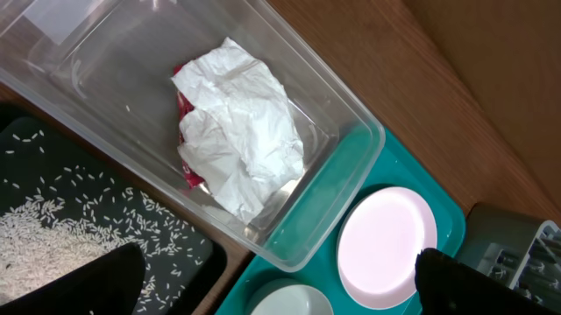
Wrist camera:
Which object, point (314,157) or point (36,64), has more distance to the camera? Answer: point (314,157)
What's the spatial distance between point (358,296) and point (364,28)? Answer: roughly 0.396 metres
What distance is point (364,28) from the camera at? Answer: roughly 0.417 metres
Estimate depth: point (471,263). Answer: roughly 0.464 metres
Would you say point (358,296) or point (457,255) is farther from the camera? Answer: point (457,255)
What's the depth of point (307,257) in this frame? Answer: roughly 0.279 metres
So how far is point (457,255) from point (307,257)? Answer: roughly 0.354 metres
